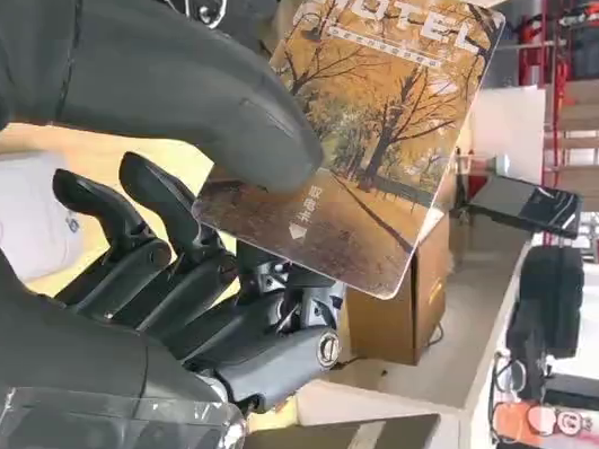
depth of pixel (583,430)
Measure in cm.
~70 cm
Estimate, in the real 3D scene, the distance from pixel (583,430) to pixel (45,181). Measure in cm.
~77 cm
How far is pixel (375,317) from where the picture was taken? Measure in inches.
~32 in
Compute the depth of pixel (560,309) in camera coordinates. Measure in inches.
~34 in
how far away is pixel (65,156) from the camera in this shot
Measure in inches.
~15 in
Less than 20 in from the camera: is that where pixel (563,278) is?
no
